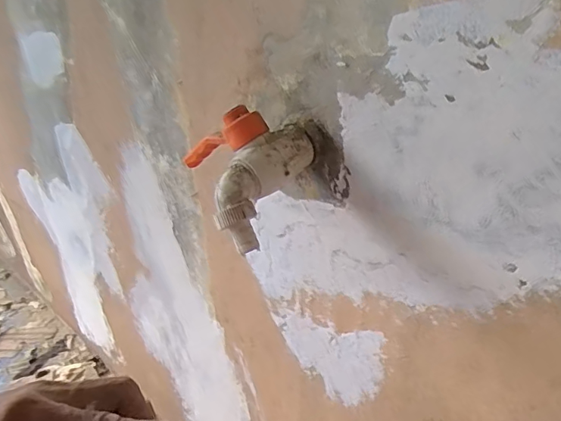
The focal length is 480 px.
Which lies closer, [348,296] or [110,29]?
[348,296]

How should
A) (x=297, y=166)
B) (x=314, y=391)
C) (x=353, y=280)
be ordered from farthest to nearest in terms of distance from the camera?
(x=314, y=391) → (x=353, y=280) → (x=297, y=166)

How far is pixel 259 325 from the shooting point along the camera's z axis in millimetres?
476

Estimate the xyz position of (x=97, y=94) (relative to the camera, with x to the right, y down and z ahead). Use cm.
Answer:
(-21.3, -13.5, 56.1)

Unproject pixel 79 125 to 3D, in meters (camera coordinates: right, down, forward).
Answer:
(-0.257, -0.109, 0.621)

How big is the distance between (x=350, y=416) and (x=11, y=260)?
132.8cm

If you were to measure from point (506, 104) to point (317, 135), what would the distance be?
11.8 centimetres

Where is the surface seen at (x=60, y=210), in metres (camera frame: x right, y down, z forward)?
(-0.383, -0.001, 0.842)

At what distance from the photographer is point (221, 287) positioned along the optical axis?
0.504 m

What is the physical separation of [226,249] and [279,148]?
19.6cm

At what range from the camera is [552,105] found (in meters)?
0.220

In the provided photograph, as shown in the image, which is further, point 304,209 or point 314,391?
point 314,391

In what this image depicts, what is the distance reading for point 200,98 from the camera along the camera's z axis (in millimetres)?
421

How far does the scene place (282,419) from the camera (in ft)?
1.690

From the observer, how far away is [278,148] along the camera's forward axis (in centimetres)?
29.9

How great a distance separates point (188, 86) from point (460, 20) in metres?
0.257

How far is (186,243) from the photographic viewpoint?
52.5 centimetres

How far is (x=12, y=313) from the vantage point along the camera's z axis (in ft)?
3.927

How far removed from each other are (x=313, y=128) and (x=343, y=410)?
0.858ft

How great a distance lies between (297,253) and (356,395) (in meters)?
0.136

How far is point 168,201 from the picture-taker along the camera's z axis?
519 millimetres

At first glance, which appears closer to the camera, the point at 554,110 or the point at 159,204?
the point at 554,110

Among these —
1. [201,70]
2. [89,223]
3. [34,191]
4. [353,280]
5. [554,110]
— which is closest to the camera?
[554,110]
